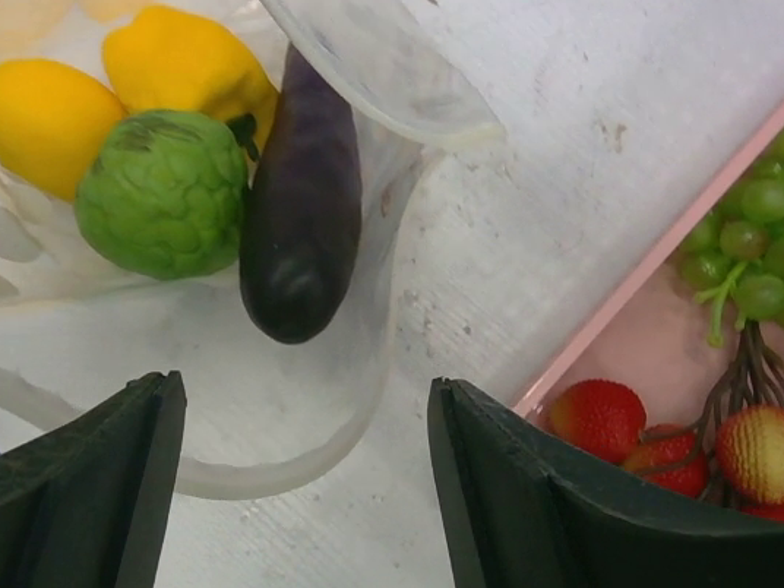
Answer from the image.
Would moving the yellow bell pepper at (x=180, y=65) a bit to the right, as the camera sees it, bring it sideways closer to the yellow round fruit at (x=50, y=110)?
No
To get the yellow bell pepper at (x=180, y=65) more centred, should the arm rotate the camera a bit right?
No
